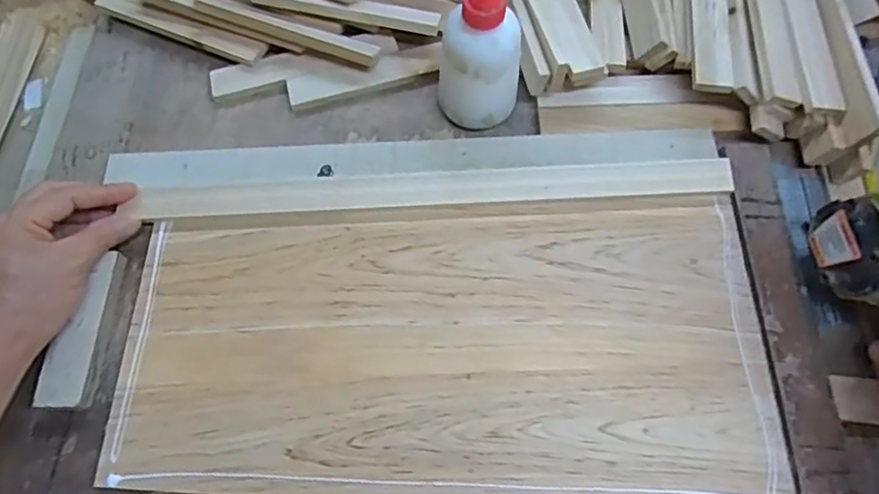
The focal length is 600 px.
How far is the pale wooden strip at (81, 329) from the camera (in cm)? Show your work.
Opposite edges: (107, 253), (61, 408)
Actual span ≈ 11.0 cm
Apparent span = √((107 − 61)² + (408 − 253)²) = 162 px
Depth = focal length × actual span / apparent span = 600 × 11.0 / 162 = 40.7 cm
